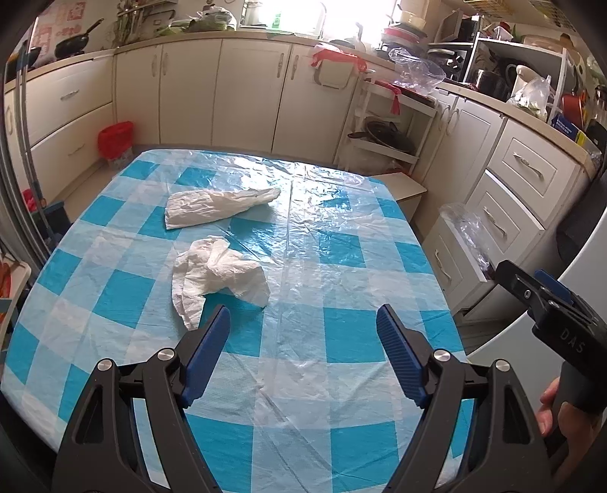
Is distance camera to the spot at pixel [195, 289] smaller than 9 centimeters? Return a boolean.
false
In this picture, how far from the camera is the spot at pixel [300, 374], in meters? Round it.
about 0.16 meters
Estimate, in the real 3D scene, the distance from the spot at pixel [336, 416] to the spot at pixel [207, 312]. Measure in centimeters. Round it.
about 14 centimeters
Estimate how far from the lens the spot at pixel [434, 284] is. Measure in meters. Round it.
about 0.26 meters
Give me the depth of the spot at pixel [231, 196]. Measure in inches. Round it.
about 11 inches
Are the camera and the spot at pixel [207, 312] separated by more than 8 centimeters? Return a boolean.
true
